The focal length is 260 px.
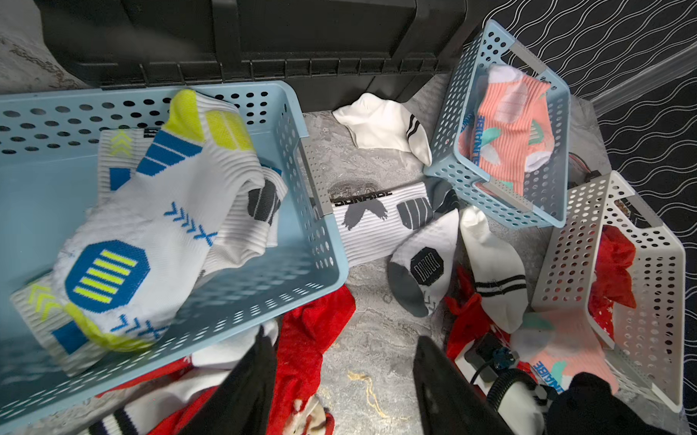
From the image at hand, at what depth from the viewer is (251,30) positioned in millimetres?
205

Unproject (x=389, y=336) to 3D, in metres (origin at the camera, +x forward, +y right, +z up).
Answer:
(0.334, 0.053, -0.142)

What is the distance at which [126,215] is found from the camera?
204mm

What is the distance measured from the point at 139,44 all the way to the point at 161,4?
34 millimetres

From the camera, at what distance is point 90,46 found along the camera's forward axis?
0.568 feet

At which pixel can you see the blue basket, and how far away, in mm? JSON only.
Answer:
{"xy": [322, 243], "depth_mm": 267}

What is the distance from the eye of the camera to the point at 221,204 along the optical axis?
0.228 meters

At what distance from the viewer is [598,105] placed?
696 mm

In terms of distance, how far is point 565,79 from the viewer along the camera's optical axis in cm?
64.0

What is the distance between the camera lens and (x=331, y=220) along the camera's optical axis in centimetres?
25.0

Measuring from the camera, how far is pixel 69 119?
0.217m

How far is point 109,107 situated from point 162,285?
0.505ft

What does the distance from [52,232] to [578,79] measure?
1002 millimetres

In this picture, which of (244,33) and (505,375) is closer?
(244,33)

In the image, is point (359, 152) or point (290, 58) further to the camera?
point (359, 152)

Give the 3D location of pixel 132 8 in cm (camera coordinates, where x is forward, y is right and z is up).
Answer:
(16.3, -14.3, 12.9)

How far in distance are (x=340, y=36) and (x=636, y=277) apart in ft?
2.275

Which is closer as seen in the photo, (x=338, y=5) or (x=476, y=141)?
(x=338, y=5)
